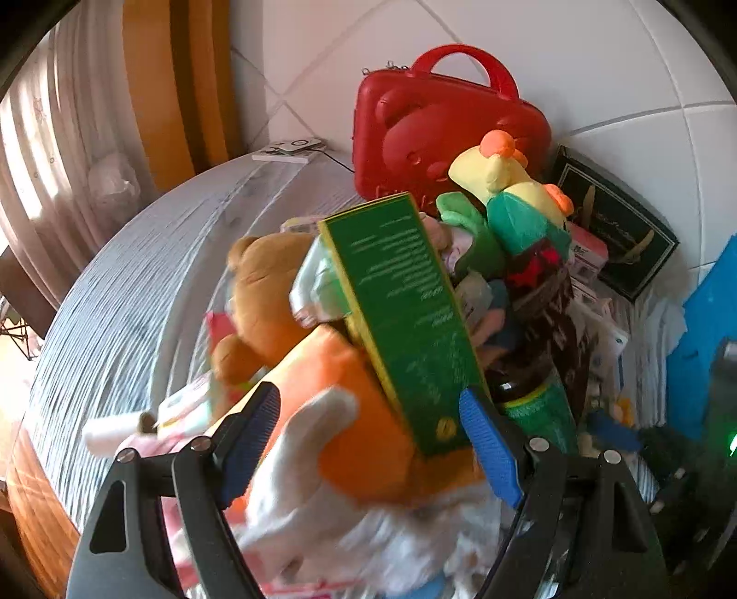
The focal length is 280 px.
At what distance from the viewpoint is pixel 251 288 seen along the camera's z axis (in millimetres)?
194

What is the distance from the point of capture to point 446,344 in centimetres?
14.1

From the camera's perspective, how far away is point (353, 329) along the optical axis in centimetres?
16.5

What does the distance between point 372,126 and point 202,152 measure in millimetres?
584

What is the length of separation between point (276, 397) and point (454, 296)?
0.100 metres

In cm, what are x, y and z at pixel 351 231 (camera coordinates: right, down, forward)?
(-0.8, -4.0, 13.6)

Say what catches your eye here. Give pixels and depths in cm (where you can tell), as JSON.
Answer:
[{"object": "green box", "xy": [406, 314], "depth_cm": 13.8}, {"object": "red carry case", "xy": [442, 138], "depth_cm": 31.1}, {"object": "round table", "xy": [138, 277], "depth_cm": 33.9}, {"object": "dark framed box", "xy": [617, 235]}]

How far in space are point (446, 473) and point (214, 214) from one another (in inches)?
19.95

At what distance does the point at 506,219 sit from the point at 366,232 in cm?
18.6

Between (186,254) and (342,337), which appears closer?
(342,337)

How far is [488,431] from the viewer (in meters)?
0.083

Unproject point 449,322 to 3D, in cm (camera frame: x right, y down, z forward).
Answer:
(4.2, 0.6, 14.2)

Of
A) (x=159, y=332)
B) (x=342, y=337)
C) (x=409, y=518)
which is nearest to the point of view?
(x=409, y=518)

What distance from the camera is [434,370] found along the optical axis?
0.140 metres

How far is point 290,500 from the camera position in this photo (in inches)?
3.52

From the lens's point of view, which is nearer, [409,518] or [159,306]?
[409,518]

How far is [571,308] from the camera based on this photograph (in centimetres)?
19.6

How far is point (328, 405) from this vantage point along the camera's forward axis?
0.392 ft
